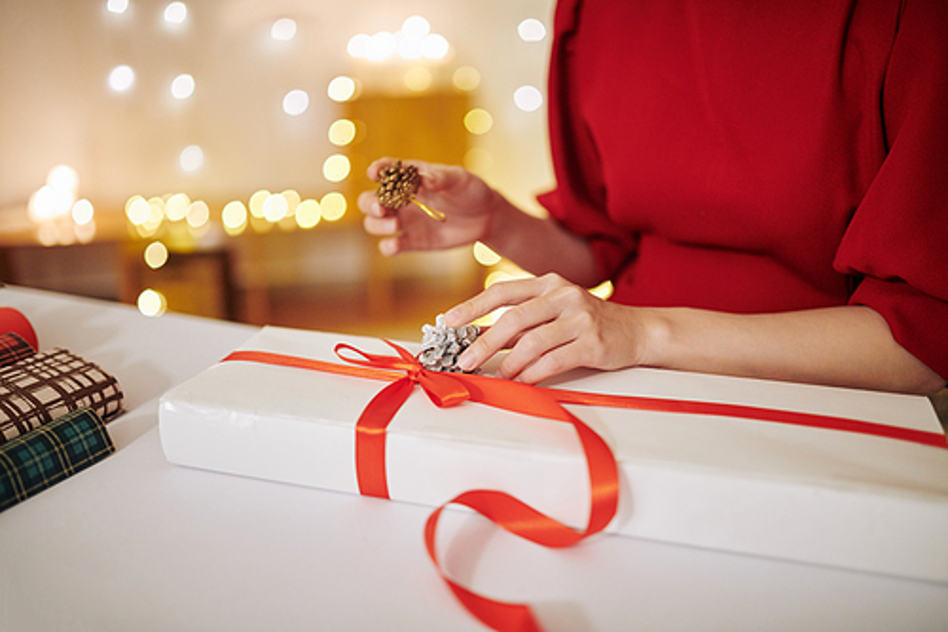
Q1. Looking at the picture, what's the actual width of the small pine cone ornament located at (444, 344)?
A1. ~4.5 cm

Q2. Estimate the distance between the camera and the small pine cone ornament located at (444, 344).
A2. ~64.5 cm

